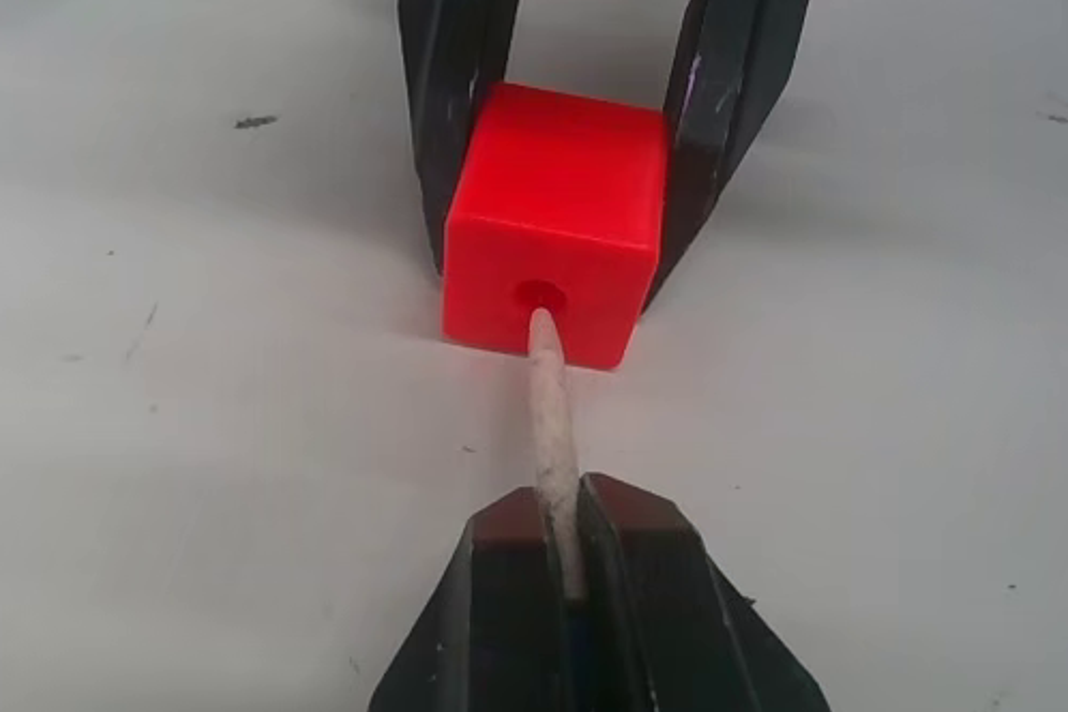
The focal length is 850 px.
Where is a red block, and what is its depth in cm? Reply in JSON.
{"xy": [556, 217], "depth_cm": 11.4}
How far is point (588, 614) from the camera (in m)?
0.079
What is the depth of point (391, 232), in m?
0.142
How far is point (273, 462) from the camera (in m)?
0.121
